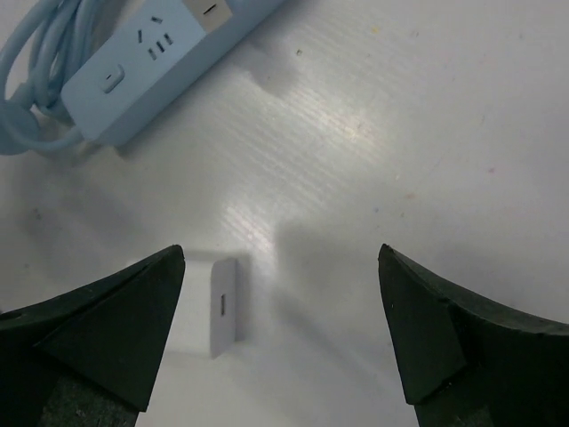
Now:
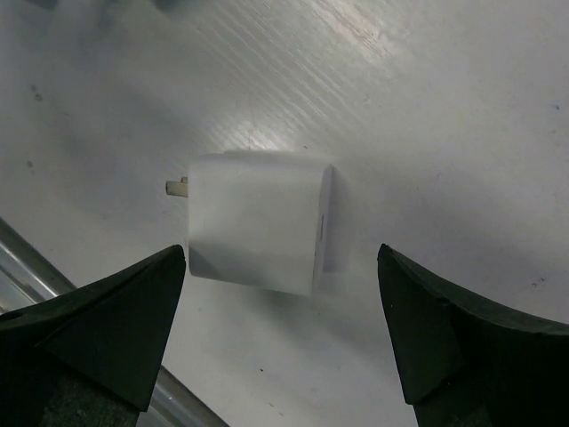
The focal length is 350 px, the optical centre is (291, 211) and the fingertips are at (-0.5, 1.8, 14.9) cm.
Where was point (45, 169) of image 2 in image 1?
[39, 269]
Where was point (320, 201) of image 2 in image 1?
[214, 285]
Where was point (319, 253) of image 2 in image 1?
[221, 326]
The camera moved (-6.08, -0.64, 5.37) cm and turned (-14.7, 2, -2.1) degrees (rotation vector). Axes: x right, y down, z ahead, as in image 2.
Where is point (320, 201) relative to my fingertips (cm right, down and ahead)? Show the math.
In image 1: (214, 285)
Lens distortion: small
With the camera's turn undone = (214, 285) rotated by (14.7, -2, 2.1) degrees = (202, 191)
Shift in x = 202 - 320 = -118 px
Pixels from centre = 202 - 291 = -89 px
Depth = (focal length * move right - pixels from centre * move ahead) / shift = (350 * (-6.08) - (-89) * 5.37) / (-118) = (-2128 - (-477.93)) / (-118) = -1650.07 / (-118) = 14.0 cm
Right of the camera = (x - centre x) * depth / focal length = (320 - 291) * 14.0 / 350 = 1.2 cm
Down from the camera = (y - centre y) * depth / focal length = (201 - 211) * 14.0 / 350 = -0.4 cm
From the fingertips = (right, down, depth) - fingertips = (1.2, -0.4, 14.0) - (-0.5, 1.8, 14.9) = (1.7, -2.2, -0.9) cm
Would the fingertips close on that exact spot? no
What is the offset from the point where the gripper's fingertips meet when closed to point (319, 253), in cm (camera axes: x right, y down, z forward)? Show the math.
In image 1: (221, 326)
Lens distortion: small
With the camera's turn undone = (221, 326) rotated by (14.7, -2, 2.1) degrees = (209, 230)
Shift in x = 209 - 319 = -110 px
Pixels from centre = 209 - 291 = -82 px
Depth = (focal length * move right - pixels from centre * move ahead) / shift = (350 * (-6.08) - (-82) * 5.37) / (-110) = (-2128 - (-440.34)) / (-110) = -1687.66 / (-110) = 15.3 cm
Right of the camera = (x - centre x) * depth / focal length = (319 - 291) * 15.3 / 350 = 1.2 cm
Down from the camera = (y - centre y) * depth / focal length = (253 - 211) * 15.3 / 350 = 1.8 cm
From the fingertips = (right, down, depth) - fingertips = (1.2, 1.8, 15.3) - (-0.5, 1.8, 14.9) = (1.7, 0.0, 0.4) cm
Would the fingertips close on that exact spot? yes
